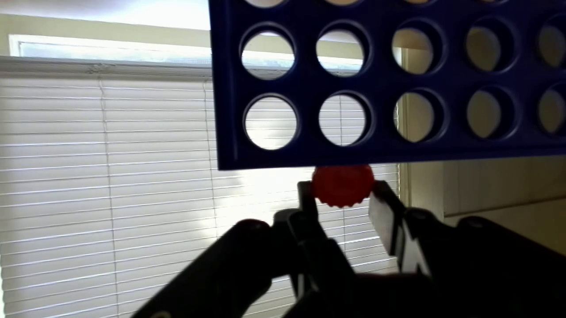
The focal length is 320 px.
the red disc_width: 2.0 cm
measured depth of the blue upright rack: 14.7 cm
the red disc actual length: 2.9 cm
